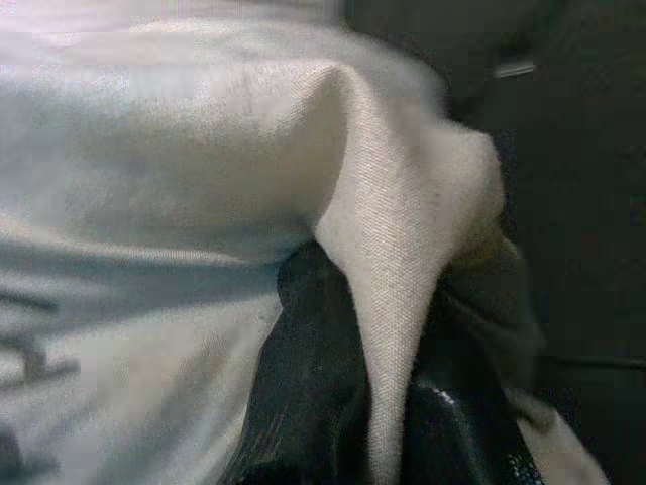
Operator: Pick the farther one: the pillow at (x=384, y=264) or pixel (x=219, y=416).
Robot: pixel (x=219, y=416)
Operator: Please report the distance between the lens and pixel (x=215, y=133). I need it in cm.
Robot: 6.6 cm
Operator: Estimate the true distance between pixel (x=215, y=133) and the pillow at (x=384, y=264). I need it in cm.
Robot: 3.4 cm
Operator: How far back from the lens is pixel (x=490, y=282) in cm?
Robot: 9.3 cm
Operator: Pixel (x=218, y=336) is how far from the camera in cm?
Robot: 8.6 cm
